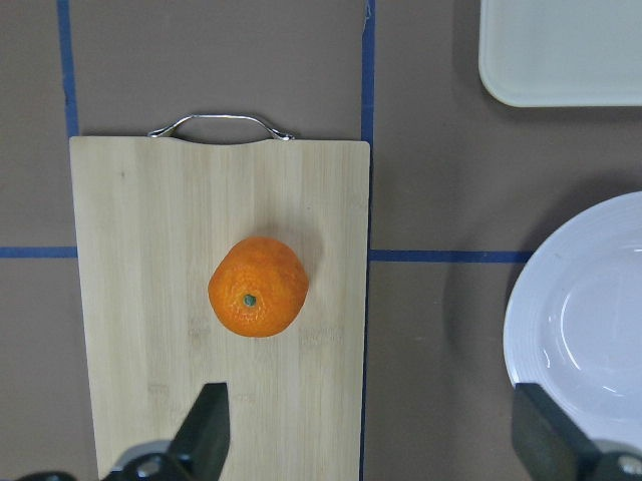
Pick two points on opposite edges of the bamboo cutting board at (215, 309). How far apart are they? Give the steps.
Physical size ≈ 24.2 cm
Endpoints: (83, 307), (363, 312)
Size in pixels = √((363 − 83)² + (312 − 307)²) = 280 px
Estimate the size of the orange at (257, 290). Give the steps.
Physical size ≈ 7.4 cm
Endpoints: (228, 329), (289, 248)
Size in pixels = √((289 − 228)² + (329 − 248)²) = 101 px
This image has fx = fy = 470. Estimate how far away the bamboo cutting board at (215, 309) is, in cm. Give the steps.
Distance from the camera = focal length × physical size / size in pixels = 470 × 24.2 / 280 = 40.6 cm
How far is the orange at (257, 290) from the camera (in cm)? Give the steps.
Distance from the camera = focal length × physical size / size in pixels = 470 × 7.4 / 101 = 34.4 cm
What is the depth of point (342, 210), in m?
0.377
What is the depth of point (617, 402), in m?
0.393
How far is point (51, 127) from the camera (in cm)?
38.3
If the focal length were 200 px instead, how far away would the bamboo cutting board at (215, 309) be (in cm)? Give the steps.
Distance from the camera = focal length × physical size / size in pixels = 200 × 24.2 / 280 = 17.3 cm
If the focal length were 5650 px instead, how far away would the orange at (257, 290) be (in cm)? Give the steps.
Distance from the camera = focal length × physical size / size in pixels = 5650 × 7.4 / 101 = 414.0 cm
